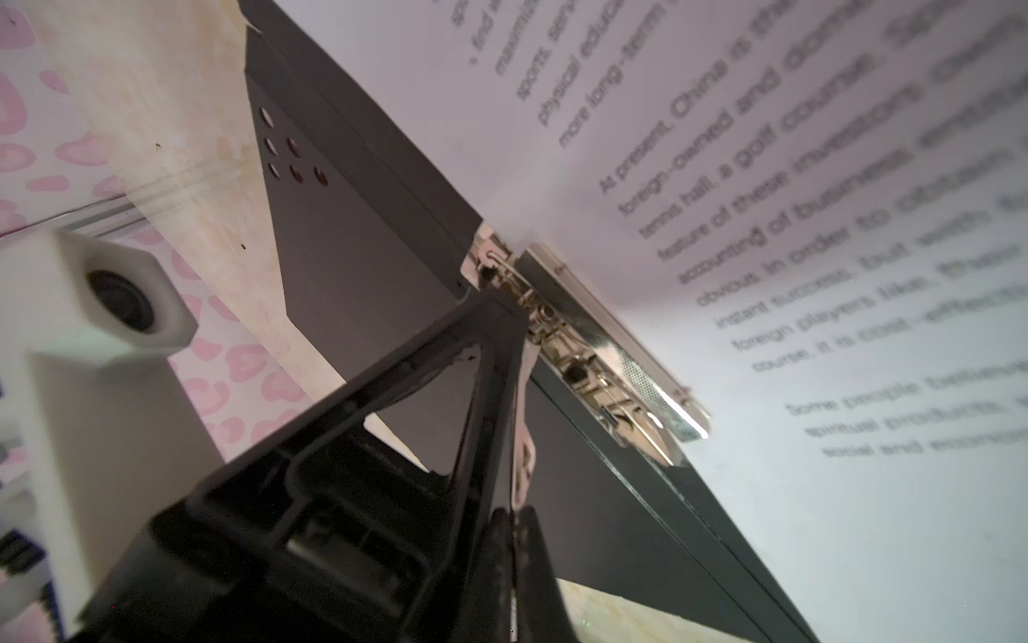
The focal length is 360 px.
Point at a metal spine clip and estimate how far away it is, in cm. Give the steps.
Location: (648, 411)
Edge pixels: (476, 236), (681, 445)
Size in pixels = √((681 − 476)² + (445 − 236)²) = 293 px
Physical size ≈ 8.7 cm
Depth = focal length × physical size / size in pixels = 360 × 8.7 / 293 = 10.7 cm
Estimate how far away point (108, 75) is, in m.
0.243
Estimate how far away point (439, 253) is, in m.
0.130
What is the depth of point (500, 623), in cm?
6.0
